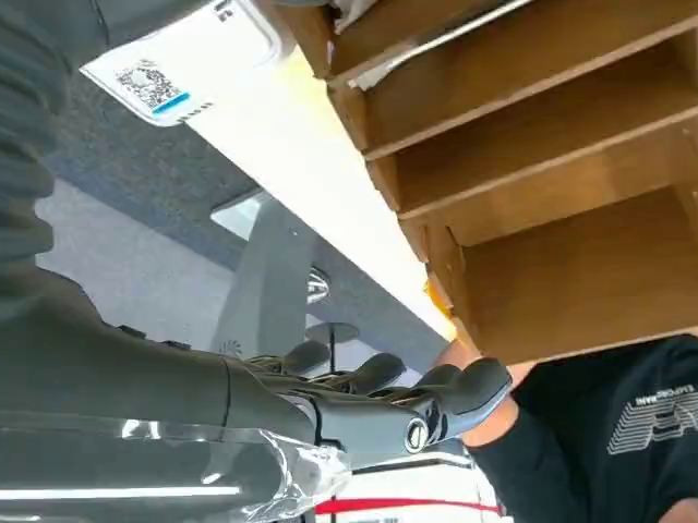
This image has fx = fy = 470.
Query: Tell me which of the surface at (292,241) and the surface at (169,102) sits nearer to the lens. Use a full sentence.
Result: Weighing the surface at (292,241) against the surface at (169,102) for camera distance, the nearer is the surface at (169,102).
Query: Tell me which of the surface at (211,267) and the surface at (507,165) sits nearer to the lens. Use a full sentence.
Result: Weighing the surface at (211,267) against the surface at (507,165) for camera distance, the nearer is the surface at (507,165).
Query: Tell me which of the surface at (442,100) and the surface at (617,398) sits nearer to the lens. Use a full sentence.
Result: Weighing the surface at (442,100) against the surface at (617,398) for camera distance, the nearer is the surface at (442,100).
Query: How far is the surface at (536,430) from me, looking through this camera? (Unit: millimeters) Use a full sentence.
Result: The camera depth at the surface at (536,430) is 641 mm.
